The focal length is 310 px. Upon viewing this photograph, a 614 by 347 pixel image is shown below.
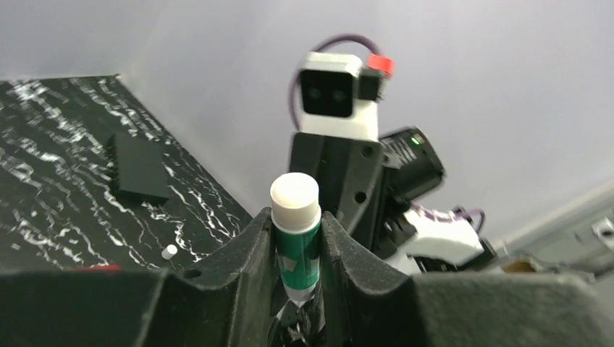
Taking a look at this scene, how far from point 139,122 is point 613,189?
109.9 cm

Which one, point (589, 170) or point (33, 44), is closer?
point (33, 44)

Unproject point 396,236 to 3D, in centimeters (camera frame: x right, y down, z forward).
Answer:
(10.4, 6.6, 34.0)

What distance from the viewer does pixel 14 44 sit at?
0.55 meters

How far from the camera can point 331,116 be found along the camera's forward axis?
24.1cm

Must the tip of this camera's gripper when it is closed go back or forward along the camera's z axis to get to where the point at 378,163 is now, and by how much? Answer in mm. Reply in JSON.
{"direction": "forward", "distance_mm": 58}

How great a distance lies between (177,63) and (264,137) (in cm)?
29.7

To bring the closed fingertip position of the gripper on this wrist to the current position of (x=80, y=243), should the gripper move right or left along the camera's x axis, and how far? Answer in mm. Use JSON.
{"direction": "left", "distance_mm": 347}

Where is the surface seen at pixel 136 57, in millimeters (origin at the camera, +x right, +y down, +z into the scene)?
(-443, -321, 834)

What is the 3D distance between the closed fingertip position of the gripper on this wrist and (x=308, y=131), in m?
0.11

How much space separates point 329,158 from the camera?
0.21 meters

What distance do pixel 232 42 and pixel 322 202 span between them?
2.223ft

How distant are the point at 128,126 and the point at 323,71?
669mm

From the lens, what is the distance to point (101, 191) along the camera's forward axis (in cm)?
57.5

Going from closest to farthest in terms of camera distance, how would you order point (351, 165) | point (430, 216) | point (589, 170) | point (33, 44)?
point (351, 165) → point (430, 216) → point (33, 44) → point (589, 170)

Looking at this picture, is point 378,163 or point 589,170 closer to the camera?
point 378,163

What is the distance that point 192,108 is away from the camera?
0.84 metres

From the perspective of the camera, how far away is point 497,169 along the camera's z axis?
2.367 feet

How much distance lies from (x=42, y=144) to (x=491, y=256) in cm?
77.0

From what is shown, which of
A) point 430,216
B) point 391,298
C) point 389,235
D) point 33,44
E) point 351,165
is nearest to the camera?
point 391,298

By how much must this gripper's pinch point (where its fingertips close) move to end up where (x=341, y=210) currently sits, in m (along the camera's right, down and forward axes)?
(0.027, 0.004, 0.045)

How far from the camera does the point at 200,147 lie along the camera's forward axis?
34.16 inches

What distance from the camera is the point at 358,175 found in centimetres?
20.4

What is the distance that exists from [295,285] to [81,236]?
19.56 inches

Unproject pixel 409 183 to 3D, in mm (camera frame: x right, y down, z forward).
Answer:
(100, 7, 289)

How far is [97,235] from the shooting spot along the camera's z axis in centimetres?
51.8

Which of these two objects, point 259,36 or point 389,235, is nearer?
point 389,235
